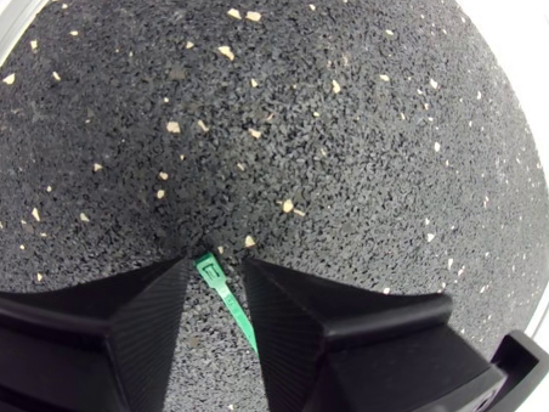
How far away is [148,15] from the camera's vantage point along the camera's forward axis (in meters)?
0.090

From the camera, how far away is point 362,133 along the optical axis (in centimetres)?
12.1

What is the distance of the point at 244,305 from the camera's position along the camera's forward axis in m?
0.119

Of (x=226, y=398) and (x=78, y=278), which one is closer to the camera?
(x=78, y=278)

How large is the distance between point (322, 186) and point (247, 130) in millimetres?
40

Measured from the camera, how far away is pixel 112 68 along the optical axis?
9.0 centimetres

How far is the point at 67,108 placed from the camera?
0.087 meters

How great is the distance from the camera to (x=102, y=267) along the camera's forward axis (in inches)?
4.00

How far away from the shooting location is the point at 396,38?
0.120m

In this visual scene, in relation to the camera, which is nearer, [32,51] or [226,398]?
[32,51]

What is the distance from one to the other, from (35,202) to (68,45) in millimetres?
75

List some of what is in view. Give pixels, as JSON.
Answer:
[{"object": "slim green plastic cable tie", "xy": [221, 291]}]

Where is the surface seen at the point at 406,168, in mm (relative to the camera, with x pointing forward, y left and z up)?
(130, -69, 18)

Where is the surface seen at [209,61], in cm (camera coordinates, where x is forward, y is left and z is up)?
(10.0, 2.5, 6.0)

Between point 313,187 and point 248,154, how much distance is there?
32 mm

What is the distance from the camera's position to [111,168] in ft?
0.318

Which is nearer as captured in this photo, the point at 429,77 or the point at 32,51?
the point at 32,51

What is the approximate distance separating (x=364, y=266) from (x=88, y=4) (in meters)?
0.186
